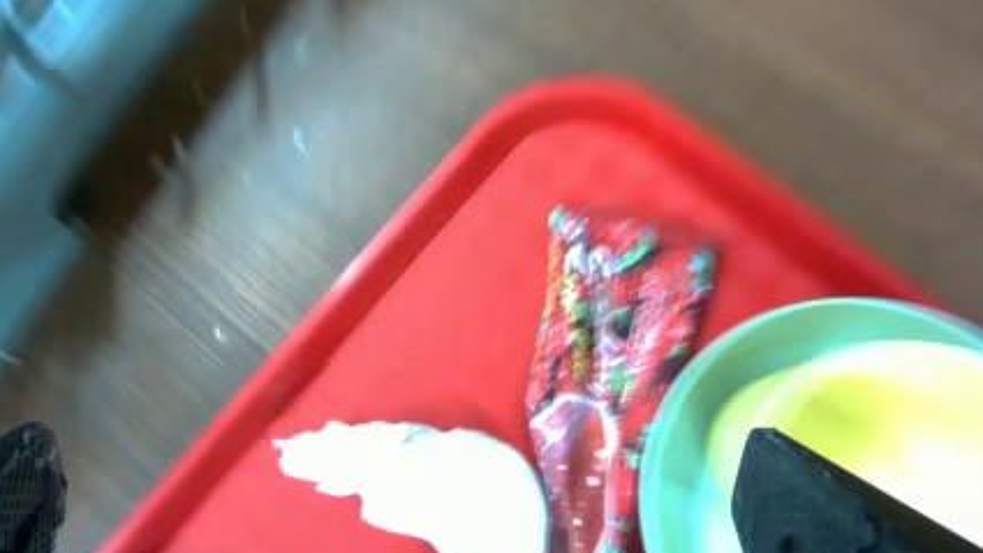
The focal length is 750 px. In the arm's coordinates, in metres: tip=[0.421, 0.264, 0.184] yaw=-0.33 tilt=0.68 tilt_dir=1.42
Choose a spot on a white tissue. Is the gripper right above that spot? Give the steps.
White tissue: at (447, 489)
Where the gripper would land: (472, 403)
Gap right in the image ≈ -0.007 m
Gap up in the image ≈ -0.028 m
Image right, in the arm's axes = (cos(yaw), sin(yaw)) = (cos(-0.33), sin(-0.33)) = (0.946, -0.324)
Image up, in the arm's axes = (-sin(yaw), cos(yaw)) = (0.324, 0.946)
Move = gap right × image right + gap up × image up = -0.007 × (0.946, -0.324) + (-0.028) × (0.324, 0.946) = (-0.016, -0.024) m
Target = tip + move = (0.421, 0.264) + (-0.016, -0.024) = (0.405, 0.240) m
Distance to move = √((-0.016)² + (-0.024)²) = 0.029 m
Lined up (within 0.02 m)? 0.029 ≥ 0.02, so no
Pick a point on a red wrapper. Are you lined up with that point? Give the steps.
Red wrapper: at (627, 262)
Where the gripper would land: (472, 403)
Gap right in the image ≈ 0.058 m
Gap up in the image ≈ 0.050 m
Image right, in the arm's axes = (cos(yaw), sin(yaw)) = (cos(-0.33), sin(-0.33)) = (0.946, -0.324)
Image up, in the arm's axes = (-sin(yaw), cos(yaw)) = (0.324, 0.946)
Move = gap right × image right + gap up × image up = 0.058 × (0.946, -0.324) + 0.050 × (0.324, 0.946) = (0.071, 0.029) m
Target = tip + move = (0.421, 0.264) + (0.071, 0.029) = (0.492, 0.293) m
Distance to move = √(0.071² + 0.029²) = 0.077 m
Lined up (within 0.02 m)? 0.077 ≥ 0.02, so no
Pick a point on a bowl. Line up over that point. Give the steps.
Bowl: at (766, 375)
Where the gripper would land: (472, 403)
Gap right in the image ≈ 0.090 m
Gap up in the image ≈ 0.011 m
Image right, in the arm's axes = (cos(yaw), sin(yaw)) = (cos(-0.33), sin(-0.33)) = (0.946, -0.324)
Image up, in the arm's axes = (-sin(yaw), cos(yaw)) = (0.324, 0.946)
Move = gap right × image right + gap up × image up = 0.090 × (0.946, -0.324) + 0.011 × (0.324, 0.946) = (0.089, -0.019) m
Target = tip + move = (0.421, 0.264) + (0.089, -0.019) = (0.510, 0.245) m
Distance to move = √(0.089² + (-0.019)²) = 0.091 m
Lined up before moving (within 0.02 m)? 0.091 ≥ 0.02, so no
